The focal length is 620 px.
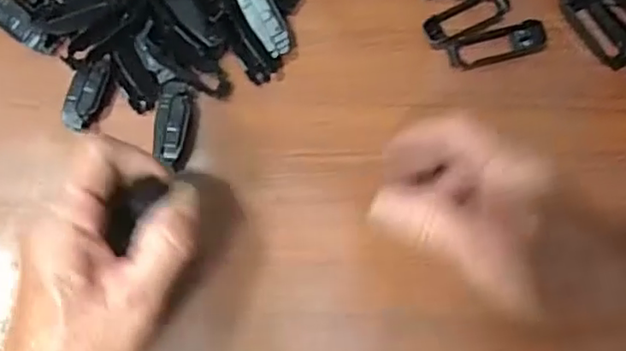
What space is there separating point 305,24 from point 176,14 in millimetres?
77

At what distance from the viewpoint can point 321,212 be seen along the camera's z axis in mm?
340

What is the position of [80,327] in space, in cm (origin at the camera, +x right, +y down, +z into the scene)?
(-8.8, 5.8, 22.7)

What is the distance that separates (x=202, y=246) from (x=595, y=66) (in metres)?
0.254

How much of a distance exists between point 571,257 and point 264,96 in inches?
7.33

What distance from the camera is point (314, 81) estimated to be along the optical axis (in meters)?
0.364

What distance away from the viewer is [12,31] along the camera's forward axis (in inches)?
13.52

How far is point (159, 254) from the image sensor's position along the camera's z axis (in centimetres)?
24.6

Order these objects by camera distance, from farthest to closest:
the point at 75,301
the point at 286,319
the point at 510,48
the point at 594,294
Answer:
the point at 510,48 → the point at 286,319 → the point at 594,294 → the point at 75,301

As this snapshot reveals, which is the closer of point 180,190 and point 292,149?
point 180,190

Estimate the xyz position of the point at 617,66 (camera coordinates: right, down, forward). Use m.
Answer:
(0.177, -0.064, 0.379)

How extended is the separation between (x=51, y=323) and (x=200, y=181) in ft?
0.439

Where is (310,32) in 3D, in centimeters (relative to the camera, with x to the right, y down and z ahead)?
(-0.2, -8.6, 37.1)

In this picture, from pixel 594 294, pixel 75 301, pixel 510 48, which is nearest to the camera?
pixel 75 301

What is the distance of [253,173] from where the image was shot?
34.9 centimetres

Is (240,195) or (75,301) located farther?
(240,195)

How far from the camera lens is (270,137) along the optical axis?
355mm

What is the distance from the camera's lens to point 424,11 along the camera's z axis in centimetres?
37.3

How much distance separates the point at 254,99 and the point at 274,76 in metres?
0.018

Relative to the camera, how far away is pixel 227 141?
35.4 centimetres

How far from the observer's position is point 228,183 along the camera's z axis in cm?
34.7

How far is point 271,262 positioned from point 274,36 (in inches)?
5.04

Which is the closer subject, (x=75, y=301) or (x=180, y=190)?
(x=75, y=301)
